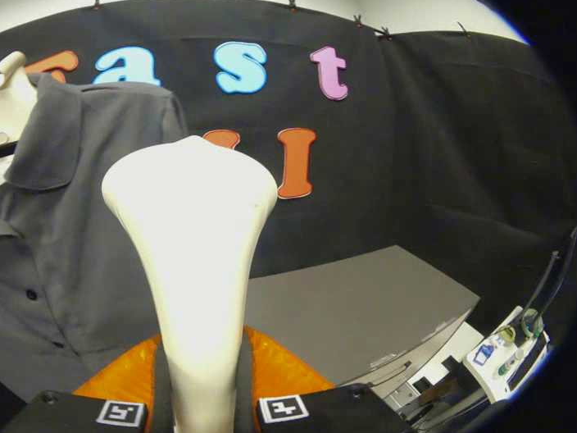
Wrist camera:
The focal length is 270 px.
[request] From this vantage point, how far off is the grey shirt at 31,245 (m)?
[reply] 0.20 m
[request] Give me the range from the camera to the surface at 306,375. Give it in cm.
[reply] 9 cm
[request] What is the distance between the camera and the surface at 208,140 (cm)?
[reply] 94 cm
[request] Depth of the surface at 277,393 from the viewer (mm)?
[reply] 74 mm
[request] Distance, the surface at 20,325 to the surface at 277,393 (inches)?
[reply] 15 in
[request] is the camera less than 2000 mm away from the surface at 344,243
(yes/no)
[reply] yes
